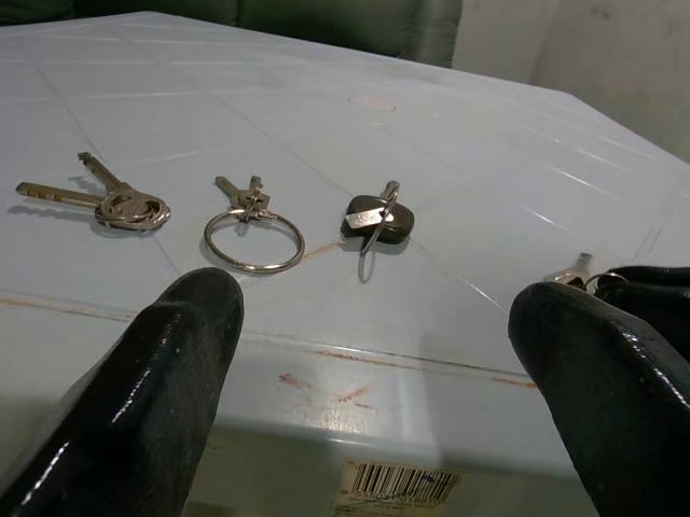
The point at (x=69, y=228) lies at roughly 6.8 in from the camera.
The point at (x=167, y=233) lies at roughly 7.3 in from the camera.
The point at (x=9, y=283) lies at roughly 5.6 in from the camera.
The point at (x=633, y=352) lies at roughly 2.7 in from the camera.
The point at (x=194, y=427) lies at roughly 2.9 in from the camera.
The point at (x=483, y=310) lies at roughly 7.2 in from the camera.
